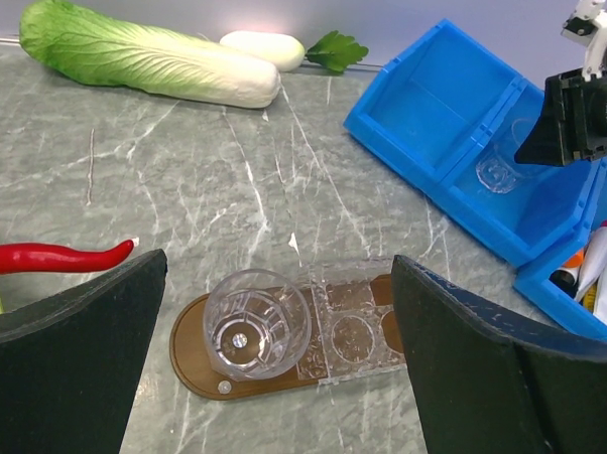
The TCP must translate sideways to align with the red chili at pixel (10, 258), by 7.5 inches to the left.
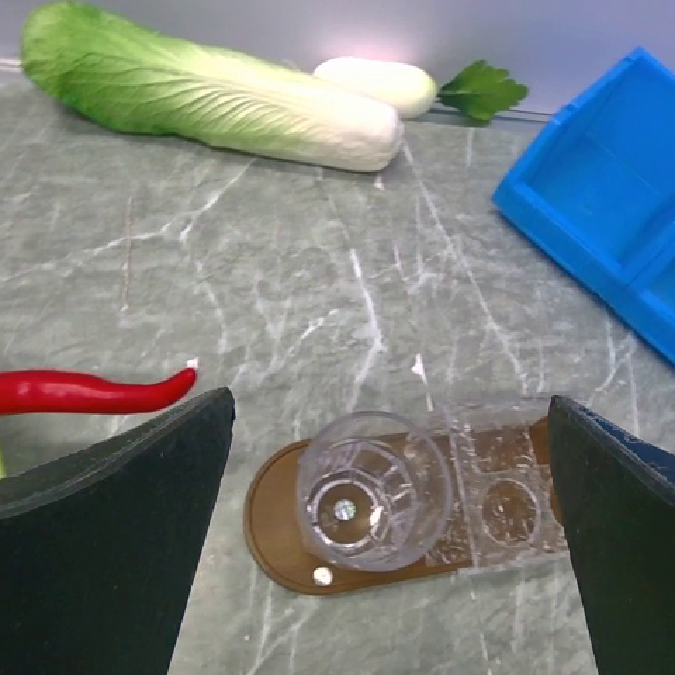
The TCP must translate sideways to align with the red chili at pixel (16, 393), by 7.1 inches to the left.
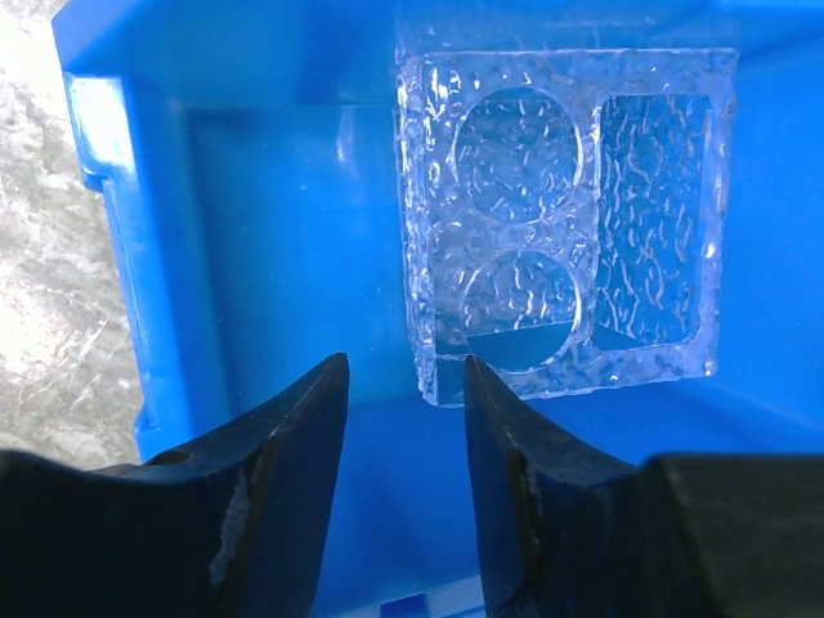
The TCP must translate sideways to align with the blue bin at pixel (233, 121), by 2.6 inches to the left.
